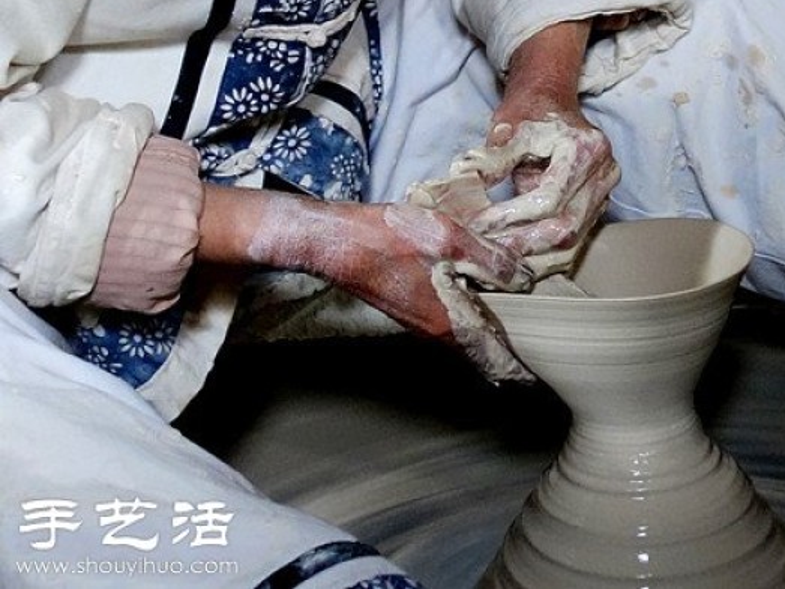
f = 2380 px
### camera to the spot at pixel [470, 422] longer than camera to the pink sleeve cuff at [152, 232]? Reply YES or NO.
YES

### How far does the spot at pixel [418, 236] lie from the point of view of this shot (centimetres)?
136.0

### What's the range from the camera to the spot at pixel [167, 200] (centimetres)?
134.8

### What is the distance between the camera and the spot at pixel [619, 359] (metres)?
1.358

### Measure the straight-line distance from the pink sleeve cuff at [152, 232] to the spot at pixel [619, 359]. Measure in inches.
10.8

